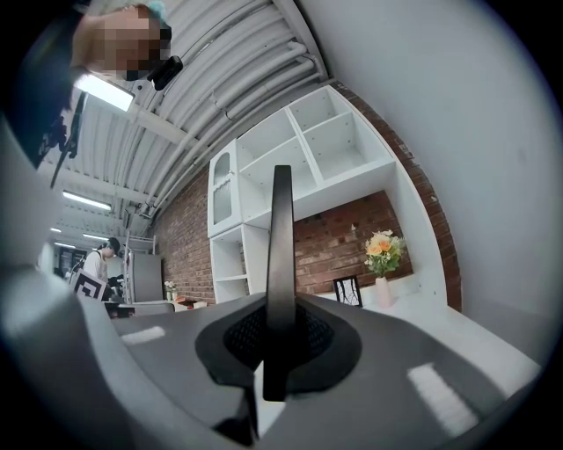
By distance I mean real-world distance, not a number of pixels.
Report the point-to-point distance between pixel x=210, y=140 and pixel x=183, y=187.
98.6 centimeters
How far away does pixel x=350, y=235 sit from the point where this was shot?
66.3 centimeters
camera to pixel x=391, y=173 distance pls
41.1 centimeters
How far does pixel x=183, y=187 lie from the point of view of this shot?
188.7 centimeters
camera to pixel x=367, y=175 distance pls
41.5 centimeters
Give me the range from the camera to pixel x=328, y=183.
45.5 centimeters
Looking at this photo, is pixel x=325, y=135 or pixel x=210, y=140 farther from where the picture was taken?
pixel x=210, y=140
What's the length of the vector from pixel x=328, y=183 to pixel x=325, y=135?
31.9 centimeters
